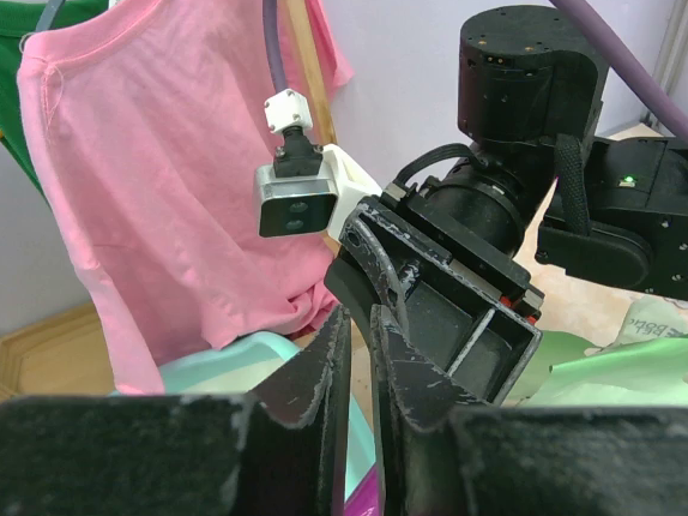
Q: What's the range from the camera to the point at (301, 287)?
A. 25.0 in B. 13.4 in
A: A
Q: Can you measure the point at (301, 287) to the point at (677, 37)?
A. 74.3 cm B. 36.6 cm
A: A
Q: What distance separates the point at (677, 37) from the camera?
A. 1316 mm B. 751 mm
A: B
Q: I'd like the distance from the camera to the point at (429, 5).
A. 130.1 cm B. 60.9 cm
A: B
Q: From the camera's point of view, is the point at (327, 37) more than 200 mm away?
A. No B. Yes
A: B
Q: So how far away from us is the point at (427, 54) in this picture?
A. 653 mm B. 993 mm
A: A
